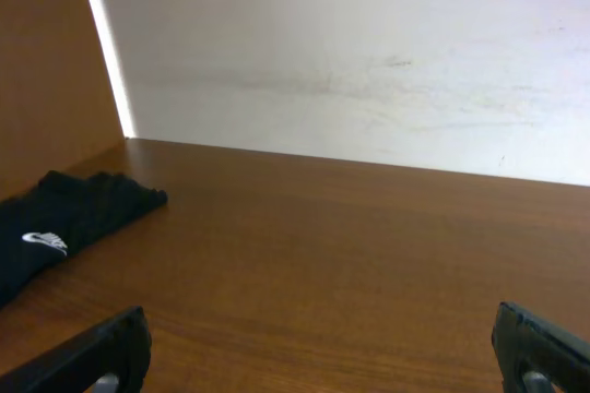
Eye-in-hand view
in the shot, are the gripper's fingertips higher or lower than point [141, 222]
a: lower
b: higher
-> a
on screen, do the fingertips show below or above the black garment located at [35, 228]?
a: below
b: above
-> a
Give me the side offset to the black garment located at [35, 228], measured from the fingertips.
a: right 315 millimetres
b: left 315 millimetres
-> b
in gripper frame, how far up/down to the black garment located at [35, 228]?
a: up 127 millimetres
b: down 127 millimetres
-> b
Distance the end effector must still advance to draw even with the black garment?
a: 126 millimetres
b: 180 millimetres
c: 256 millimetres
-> c
